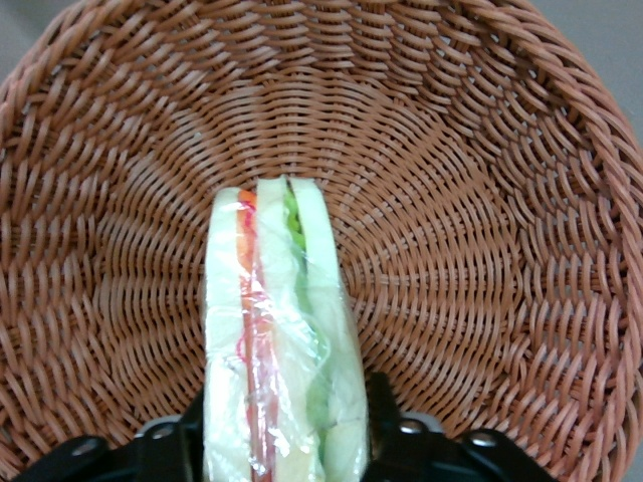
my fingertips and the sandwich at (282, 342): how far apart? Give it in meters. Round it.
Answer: Something like 0.05 meters.
